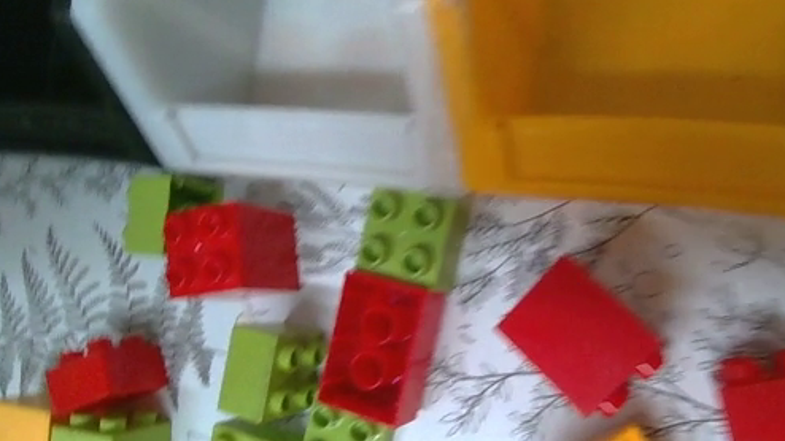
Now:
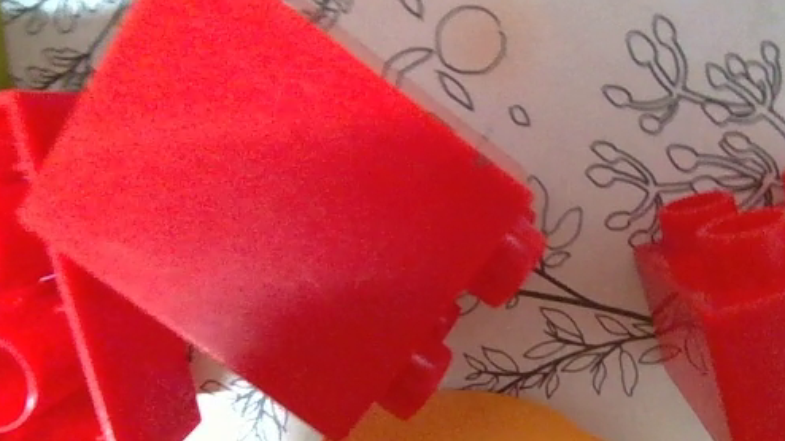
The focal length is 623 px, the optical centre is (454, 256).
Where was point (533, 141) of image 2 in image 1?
[668, 326]
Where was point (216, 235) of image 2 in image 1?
[559, 341]
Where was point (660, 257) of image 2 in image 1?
[717, 378]
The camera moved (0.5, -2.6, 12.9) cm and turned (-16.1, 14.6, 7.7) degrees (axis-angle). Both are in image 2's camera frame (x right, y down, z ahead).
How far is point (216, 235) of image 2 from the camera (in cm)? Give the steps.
Match in image 1: (559, 341)
Lens distortion: small
Without the rotation = (559, 341) rotated by (16.1, -14.6, -7.7) degrees = (397, 160)
Shift in x = 397 - 216 = 181 px
Pixels from centre = 397 - 454 = -57 px
Depth = (focal length · move right - pixels from centre · move ahead) / shift = (623 · 0.5 - (-57) · 12.9) / 181 = (311.5 - (-735.3)) / 181 = 1046.8 / 181 = 5.8 cm
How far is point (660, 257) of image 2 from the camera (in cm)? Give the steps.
Match in image 1: (717, 378)
Lens distortion: small
Without the rotation = (717, 378) rotated by (16.1, -14.6, -7.7) degrees = (544, 175)
Shift in x = 544 - 660 = -116 px
Pixels from centre = 544 - 454 = 90 px
Depth = (focal length · move right - pixels from centre · move ahead) / shift = (623 · 0.5 - 90 · 12.9) / (-116) = (311.5 - 1161) / (-116) = -849.5 / (-116) = 7.3 cm
